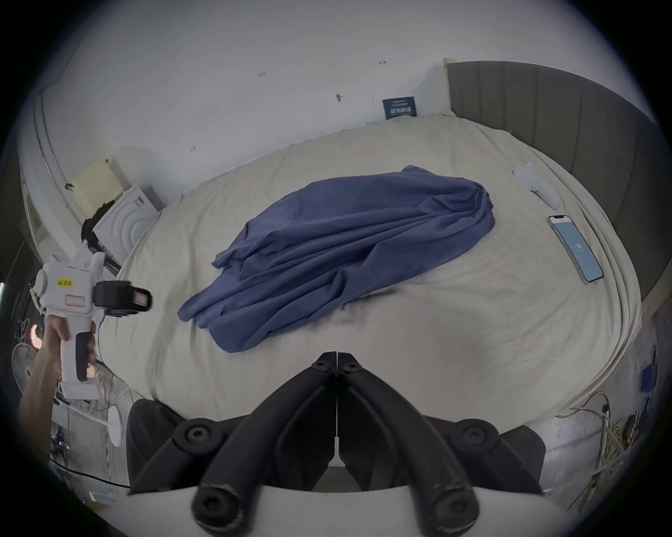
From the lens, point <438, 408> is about 14.4 centimetres away.
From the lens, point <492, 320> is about 17.3 centimetres away.
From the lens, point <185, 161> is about 99.4 centimetres away.
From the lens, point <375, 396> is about 6.5 centimetres away.
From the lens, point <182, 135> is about 84.6 centimetres away.
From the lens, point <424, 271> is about 23.8 centimetres away.
